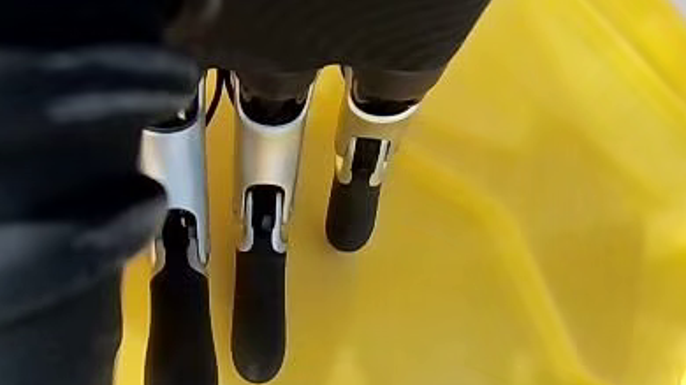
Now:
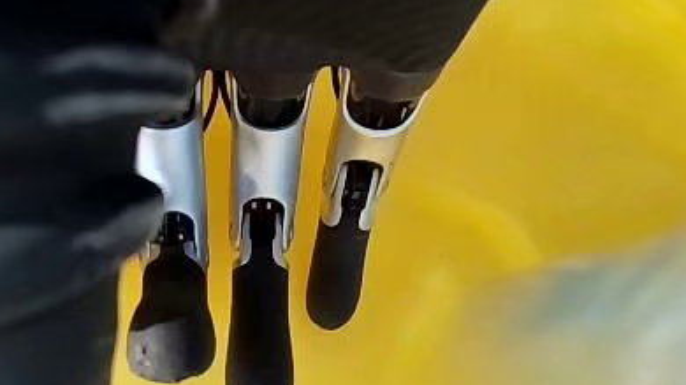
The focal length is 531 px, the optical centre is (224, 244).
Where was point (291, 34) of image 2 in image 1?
on the gripper
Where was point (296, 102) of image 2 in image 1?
on the gripper
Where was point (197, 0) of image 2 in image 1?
on the gripper
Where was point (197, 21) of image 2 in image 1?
on the gripper
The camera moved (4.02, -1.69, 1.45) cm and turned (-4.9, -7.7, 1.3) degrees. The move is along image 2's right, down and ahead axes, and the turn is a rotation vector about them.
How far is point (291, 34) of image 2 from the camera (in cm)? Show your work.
Match in image 1: it moves with the camera, so can't triangulate
Depth by eye ≈ 7.3 cm
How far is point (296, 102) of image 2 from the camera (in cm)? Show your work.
Match in image 1: it moves with the camera, so can't triangulate
Depth by eye ≈ 11.2 cm
